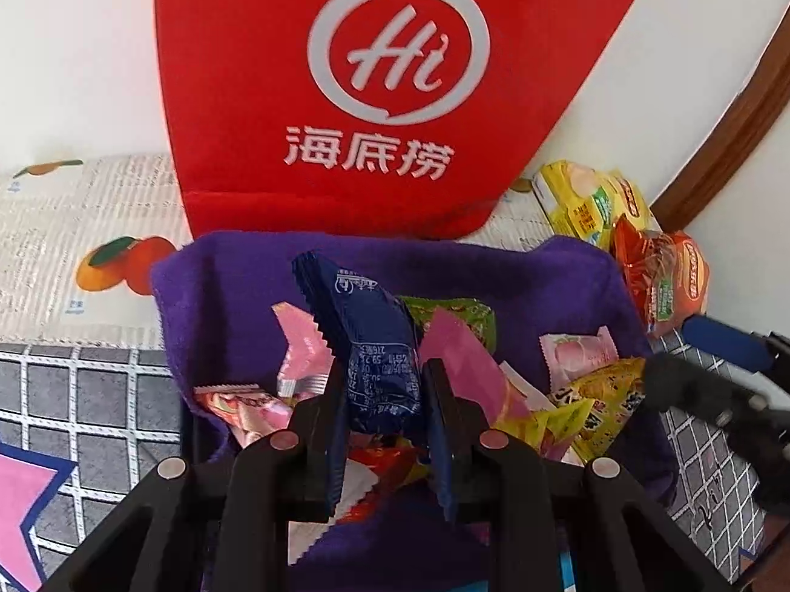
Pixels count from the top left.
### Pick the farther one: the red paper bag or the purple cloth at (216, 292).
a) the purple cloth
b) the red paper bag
a

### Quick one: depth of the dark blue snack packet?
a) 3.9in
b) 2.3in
a

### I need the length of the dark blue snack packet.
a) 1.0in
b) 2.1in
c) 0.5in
b

